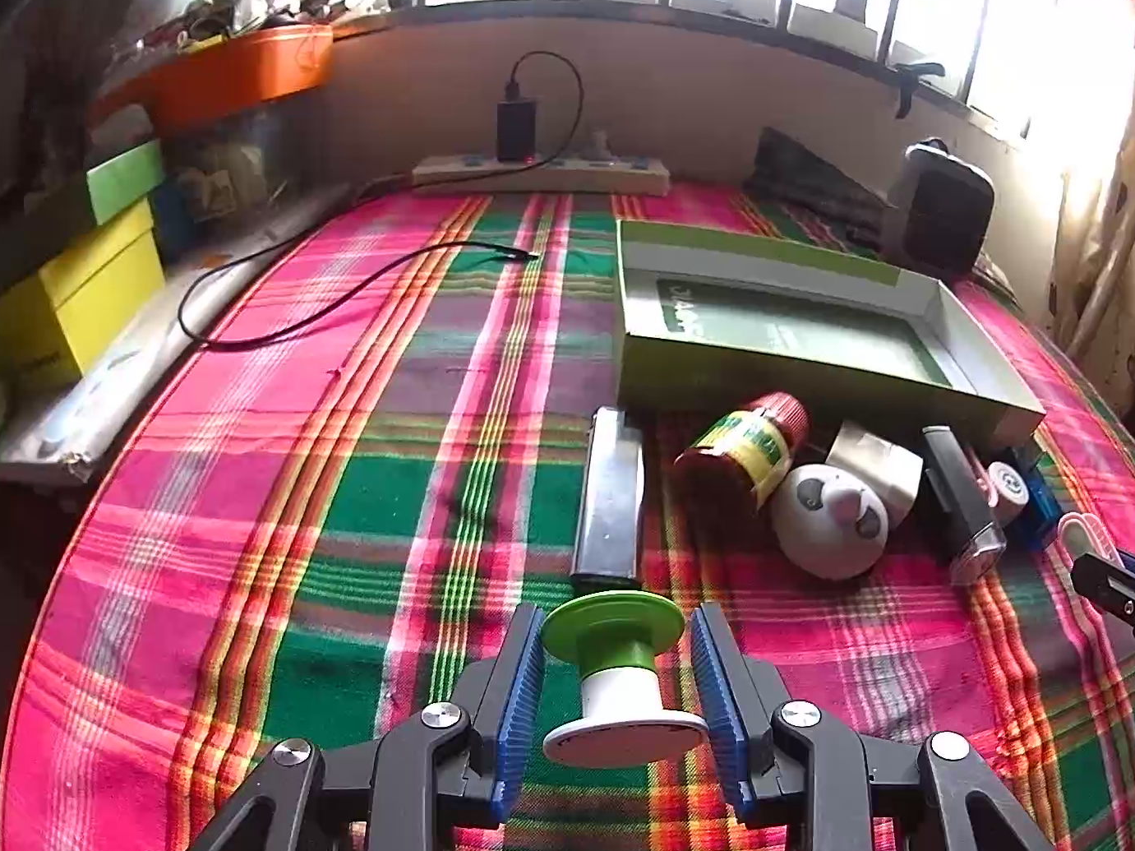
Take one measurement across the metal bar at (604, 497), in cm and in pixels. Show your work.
Physical size ≈ 2.0 cm
Edge pixels: (582, 496), (642, 500)
Apparent size = √((642 - 582)² + (500 - 496)²) = 60 px
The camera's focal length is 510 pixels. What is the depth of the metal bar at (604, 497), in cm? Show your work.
Distance from the camera = focal length × physical size / apparent size = 510 × 2.0 / 60 = 17.0 cm
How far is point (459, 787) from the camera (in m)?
0.064
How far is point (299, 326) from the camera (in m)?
0.238
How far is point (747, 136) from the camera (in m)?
0.481
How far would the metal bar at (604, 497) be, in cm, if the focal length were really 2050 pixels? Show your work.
Distance from the camera = focal length × physical size / apparent size = 2050 × 2.0 / 60 = 68.3 cm
